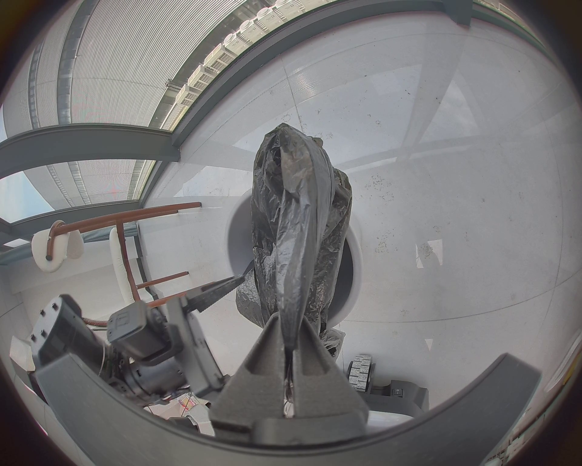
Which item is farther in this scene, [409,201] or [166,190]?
[166,190]

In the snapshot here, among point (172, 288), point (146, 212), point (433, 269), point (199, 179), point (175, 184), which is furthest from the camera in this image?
point (172, 288)

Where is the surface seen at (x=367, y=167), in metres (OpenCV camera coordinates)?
(0.185, -0.161, 0.332)

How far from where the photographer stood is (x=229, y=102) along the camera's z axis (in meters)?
0.504

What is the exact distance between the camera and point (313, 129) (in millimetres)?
376

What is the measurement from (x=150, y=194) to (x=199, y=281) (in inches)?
43.21

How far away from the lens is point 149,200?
4.057 feet

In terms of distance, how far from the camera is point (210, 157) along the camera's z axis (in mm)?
610

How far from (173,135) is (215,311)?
42.55 inches

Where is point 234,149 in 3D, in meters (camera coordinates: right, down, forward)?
(-0.213, -0.323, 0.532)

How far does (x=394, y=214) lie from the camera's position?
12.74 inches

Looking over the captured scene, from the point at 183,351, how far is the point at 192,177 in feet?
2.774

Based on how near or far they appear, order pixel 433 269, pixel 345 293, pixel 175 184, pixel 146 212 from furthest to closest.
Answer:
1. pixel 175 184
2. pixel 146 212
3. pixel 433 269
4. pixel 345 293

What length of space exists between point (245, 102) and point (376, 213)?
593 millimetres

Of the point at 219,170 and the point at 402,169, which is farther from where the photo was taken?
the point at 219,170

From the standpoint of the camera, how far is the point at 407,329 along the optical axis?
1.104 feet

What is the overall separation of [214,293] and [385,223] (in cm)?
37.2

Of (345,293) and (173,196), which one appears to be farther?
(173,196)

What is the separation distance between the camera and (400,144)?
0.281m

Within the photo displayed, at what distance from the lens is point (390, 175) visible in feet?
1.020

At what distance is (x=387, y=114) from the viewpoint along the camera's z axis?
277 millimetres

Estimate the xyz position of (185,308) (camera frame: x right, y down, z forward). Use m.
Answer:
(-0.103, 0.073, 0.129)

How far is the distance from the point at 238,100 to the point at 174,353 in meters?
0.740
